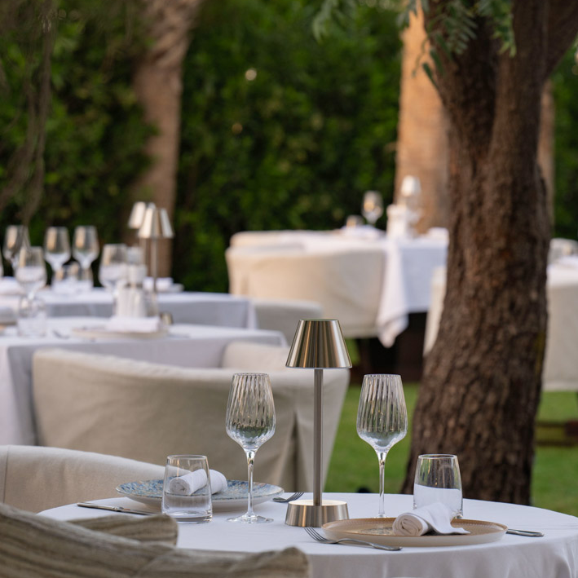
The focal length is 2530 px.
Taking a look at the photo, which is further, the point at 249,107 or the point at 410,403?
the point at 249,107

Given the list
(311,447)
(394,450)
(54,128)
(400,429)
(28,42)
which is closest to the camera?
(28,42)

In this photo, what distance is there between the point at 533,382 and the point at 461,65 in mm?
1044

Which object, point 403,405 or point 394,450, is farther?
point 394,450

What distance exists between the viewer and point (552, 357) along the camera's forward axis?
43.0ft

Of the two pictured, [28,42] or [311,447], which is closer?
[28,42]

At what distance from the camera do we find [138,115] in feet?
64.8

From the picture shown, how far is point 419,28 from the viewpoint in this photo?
1845 centimetres

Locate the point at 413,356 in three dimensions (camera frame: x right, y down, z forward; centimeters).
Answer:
(88, 48, 1788)

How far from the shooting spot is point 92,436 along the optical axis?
25.3 ft

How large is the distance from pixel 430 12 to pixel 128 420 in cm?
152

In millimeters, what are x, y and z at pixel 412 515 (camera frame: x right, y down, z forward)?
(211, 388, 4318)

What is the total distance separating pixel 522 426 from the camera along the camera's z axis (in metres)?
7.99

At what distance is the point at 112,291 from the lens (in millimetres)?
11541

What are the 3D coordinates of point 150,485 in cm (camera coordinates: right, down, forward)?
(-26, 37, 481)

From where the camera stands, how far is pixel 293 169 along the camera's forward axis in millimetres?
21889

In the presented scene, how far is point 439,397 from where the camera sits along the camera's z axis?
26.5 feet

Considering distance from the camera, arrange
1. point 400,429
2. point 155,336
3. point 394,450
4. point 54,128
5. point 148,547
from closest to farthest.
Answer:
point 148,547, point 400,429, point 155,336, point 394,450, point 54,128

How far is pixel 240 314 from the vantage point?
11987 millimetres

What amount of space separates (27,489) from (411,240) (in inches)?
470

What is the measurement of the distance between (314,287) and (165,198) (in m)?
3.87

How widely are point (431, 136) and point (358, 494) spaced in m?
14.6

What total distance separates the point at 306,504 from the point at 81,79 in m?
15.0
